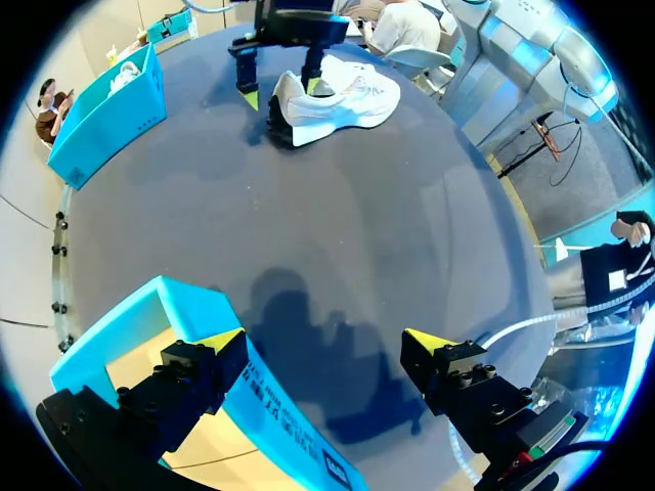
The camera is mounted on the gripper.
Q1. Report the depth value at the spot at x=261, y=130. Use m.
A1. I'd estimate 0.327 metres.

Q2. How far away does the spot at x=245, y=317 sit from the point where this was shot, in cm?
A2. Roughly 25.0 centimetres.

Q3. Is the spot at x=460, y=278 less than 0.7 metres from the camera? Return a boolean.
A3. True

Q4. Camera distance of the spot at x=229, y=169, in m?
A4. The depth is 0.299 metres.

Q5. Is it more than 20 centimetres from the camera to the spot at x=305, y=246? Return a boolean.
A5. True

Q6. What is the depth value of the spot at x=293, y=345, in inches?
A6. It's about 9.9 inches away.

